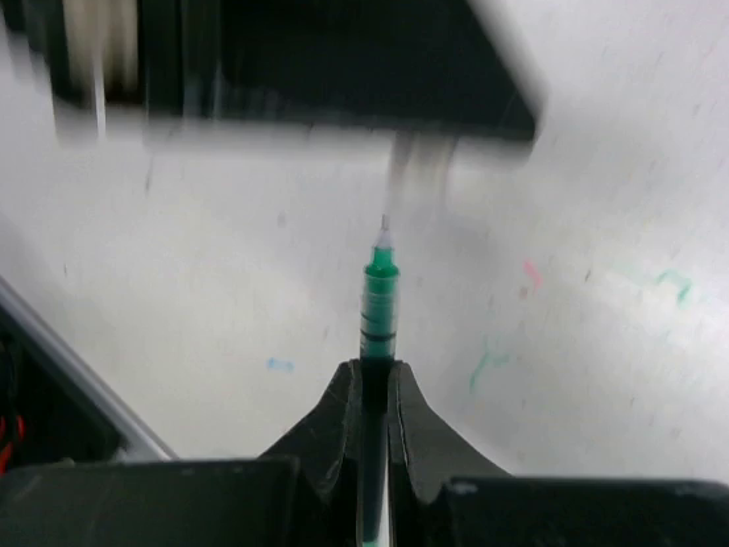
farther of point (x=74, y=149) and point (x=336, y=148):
point (x=74, y=149)
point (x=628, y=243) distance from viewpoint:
23.0 cm
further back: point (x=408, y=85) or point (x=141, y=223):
point (x=141, y=223)
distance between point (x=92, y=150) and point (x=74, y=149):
1.6 cm
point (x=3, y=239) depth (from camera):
35.9 cm
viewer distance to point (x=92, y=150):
34.1 cm
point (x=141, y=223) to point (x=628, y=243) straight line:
27.2 cm
